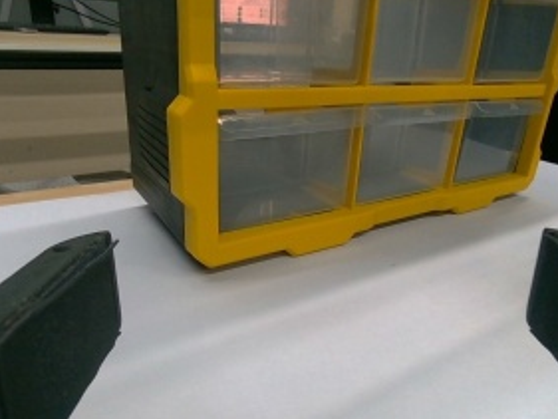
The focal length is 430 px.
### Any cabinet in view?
yes

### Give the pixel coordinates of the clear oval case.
I can't tell, because I don't see any clear oval case.

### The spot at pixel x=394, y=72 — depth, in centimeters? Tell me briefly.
32.4 centimetres or so.

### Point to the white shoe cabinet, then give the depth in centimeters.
I can't see the white shoe cabinet here.

